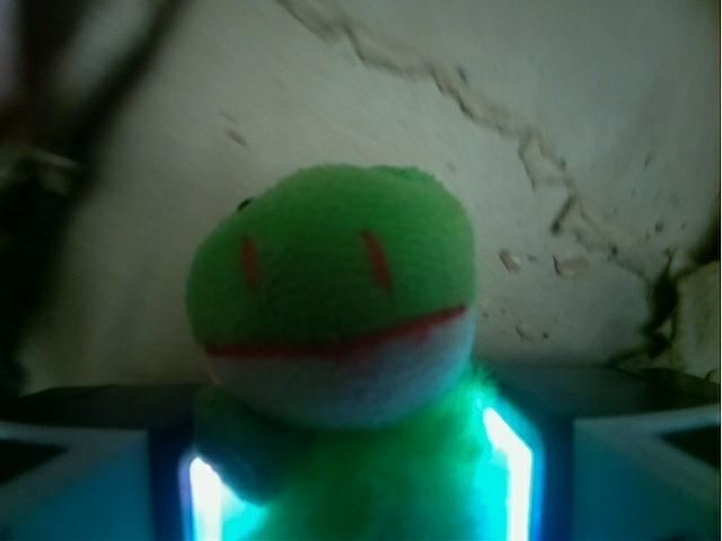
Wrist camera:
Looking at this photo, what's the depth of the point at (544, 97)?
[a] 35 millimeters
[b] 61 millimeters
[c] 188 millimeters
[d] 107 millimeters
=> b
the depth at the point at (319, 120)?
[a] 37 millimeters
[b] 21 millimeters
[c] 65 millimeters
=> c
How far is the point at (170, 304) from me, looking through this camera?
[a] 72 millimeters
[b] 149 millimeters
=> a
Tell me the distance between the camera and the point at (490, 77).
[a] 62 millimeters
[b] 97 millimeters
=> a
Can you tell how far the point at (411, 145) is from the camera?
[a] 65 millimeters
[b] 31 millimeters
=> a
What's the camera's distance to the point at (445, 45)?
[a] 33 millimeters
[b] 61 millimeters
[c] 215 millimeters
[d] 115 millimeters
=> b
